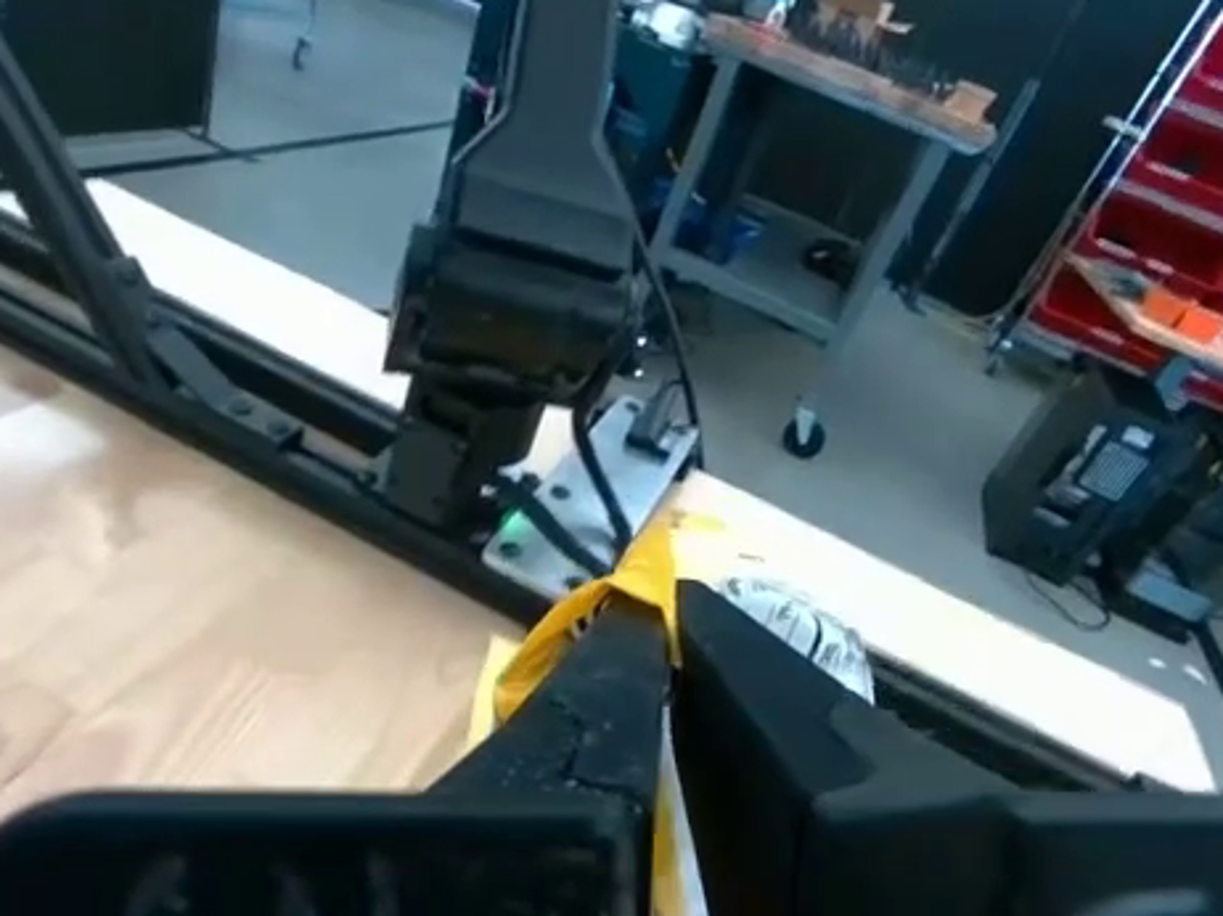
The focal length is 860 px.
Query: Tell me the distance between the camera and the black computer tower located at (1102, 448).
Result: 222.6 cm, roughly.
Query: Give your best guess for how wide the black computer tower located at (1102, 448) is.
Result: Somewhere near 59.1 cm.
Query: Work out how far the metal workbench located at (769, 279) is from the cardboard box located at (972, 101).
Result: Estimated: 73.4 cm.
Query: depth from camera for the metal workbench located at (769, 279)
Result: I'd say 264.8 cm.
